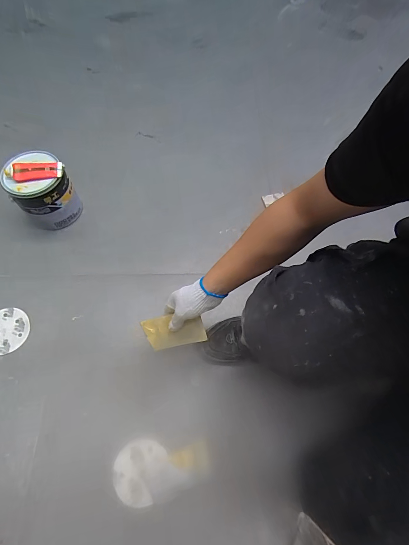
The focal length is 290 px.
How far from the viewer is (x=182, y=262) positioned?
861 millimetres

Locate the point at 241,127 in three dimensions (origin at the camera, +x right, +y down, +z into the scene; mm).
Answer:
(156, -613, 1214)

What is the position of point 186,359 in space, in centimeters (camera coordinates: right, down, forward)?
(-4.5, 21.7, 72.0)

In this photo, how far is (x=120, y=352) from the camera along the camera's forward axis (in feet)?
2.386

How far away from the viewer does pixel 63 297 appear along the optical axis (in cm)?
79.3

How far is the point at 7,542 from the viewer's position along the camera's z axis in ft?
1.869

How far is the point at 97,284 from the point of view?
0.814m

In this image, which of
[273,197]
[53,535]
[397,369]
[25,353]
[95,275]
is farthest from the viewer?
[273,197]

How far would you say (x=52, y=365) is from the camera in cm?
71.0

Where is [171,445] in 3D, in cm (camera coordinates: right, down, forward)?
(-7.3, 37.9, 63.2)

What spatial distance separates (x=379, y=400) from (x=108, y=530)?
58.6cm

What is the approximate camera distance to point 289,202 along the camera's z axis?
0.447 m

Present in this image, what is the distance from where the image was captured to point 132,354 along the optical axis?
2.385 feet

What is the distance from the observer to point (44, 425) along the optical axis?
0.647 m

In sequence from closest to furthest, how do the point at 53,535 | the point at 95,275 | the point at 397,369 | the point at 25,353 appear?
the point at 397,369, the point at 53,535, the point at 25,353, the point at 95,275

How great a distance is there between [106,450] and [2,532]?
23.2 cm

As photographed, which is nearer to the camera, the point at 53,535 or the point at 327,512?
the point at 327,512

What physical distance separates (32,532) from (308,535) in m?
0.667

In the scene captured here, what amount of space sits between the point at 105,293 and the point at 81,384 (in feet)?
0.784

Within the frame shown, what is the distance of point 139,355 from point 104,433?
7.13 inches

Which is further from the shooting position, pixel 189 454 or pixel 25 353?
pixel 25 353

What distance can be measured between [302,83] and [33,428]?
152.1cm

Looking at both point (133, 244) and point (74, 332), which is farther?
point (133, 244)
